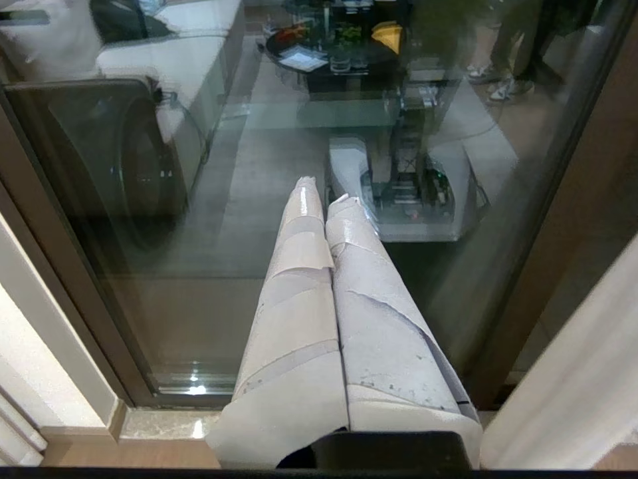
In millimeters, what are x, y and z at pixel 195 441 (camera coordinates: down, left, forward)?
(590, 361, 1225)

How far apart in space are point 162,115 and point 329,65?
274mm

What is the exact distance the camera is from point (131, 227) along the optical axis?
0.836 meters

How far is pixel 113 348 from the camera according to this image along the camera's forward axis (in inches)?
41.87

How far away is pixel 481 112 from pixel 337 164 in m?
0.235

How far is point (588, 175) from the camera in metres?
0.714

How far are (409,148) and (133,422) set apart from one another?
3.752 feet

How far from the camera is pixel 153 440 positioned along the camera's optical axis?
1236 millimetres

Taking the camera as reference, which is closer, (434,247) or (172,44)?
(172,44)

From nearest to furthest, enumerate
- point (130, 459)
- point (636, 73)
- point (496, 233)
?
1. point (636, 73)
2. point (496, 233)
3. point (130, 459)

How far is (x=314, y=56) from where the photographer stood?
62.3 cm

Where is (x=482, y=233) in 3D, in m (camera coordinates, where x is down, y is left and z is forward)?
(-0.009, -0.306, 0.846)

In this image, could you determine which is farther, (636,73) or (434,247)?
(434,247)

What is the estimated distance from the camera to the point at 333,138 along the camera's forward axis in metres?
0.715

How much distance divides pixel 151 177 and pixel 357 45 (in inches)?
16.29

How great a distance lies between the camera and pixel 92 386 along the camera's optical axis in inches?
42.90

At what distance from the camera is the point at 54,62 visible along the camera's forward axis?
0.614m
